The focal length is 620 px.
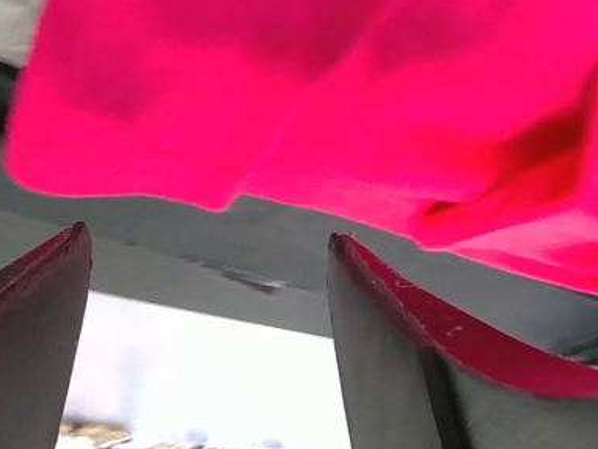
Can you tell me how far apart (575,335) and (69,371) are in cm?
37.9

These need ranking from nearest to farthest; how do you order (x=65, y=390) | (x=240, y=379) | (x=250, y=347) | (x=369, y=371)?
(x=369, y=371) → (x=65, y=390) → (x=250, y=347) → (x=240, y=379)

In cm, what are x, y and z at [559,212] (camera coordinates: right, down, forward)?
(7.7, -0.4, 19.1)

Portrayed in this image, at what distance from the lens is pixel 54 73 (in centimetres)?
14.5

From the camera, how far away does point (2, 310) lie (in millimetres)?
92

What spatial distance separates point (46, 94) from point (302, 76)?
67 mm

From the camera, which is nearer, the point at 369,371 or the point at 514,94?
the point at 369,371

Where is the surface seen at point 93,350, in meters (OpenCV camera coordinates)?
(-0.128, 0.079, 0.379)

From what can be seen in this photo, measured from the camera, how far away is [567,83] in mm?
179

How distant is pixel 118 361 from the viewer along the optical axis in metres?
0.405

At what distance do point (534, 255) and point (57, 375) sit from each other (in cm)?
17.3

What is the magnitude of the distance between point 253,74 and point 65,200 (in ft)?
0.305

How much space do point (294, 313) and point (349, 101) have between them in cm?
18.3

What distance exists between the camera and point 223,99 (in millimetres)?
167

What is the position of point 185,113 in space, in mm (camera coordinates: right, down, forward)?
(-32, -31, 168)

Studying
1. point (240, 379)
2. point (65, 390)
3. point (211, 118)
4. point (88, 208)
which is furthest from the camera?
point (240, 379)

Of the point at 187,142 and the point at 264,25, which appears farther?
the point at 187,142

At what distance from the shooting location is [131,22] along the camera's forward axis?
0.139 meters

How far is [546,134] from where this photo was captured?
19.5 cm

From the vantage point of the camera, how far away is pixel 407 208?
0.731 ft

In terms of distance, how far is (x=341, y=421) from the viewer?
0.660 m

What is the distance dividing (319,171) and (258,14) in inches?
2.58

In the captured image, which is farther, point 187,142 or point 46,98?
point 187,142
